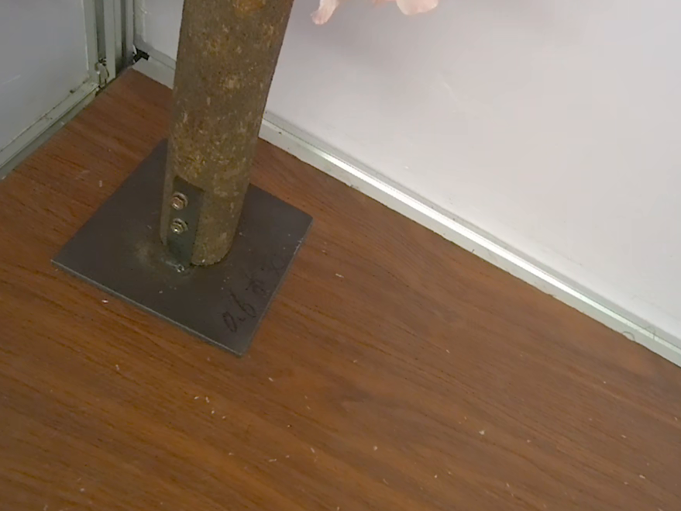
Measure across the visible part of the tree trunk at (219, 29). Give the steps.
Real span ≈ 5.0 cm
Edge pixels: (182, 24), (282, 39)
Span in pixels = √((282 - 182)² + (39 - 24)²) = 101 px
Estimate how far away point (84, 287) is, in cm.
35.8
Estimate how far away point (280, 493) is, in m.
0.329
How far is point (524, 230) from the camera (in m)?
0.529
